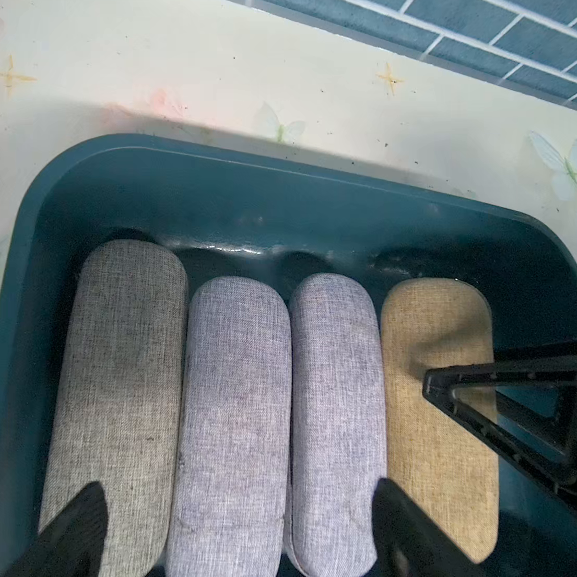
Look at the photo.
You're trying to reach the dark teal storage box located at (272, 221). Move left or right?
Right
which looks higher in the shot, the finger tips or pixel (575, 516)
The finger tips
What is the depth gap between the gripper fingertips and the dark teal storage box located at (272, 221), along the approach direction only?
15.8 cm
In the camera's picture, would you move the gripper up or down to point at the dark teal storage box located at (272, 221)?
Up
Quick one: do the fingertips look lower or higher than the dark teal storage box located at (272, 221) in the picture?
Lower
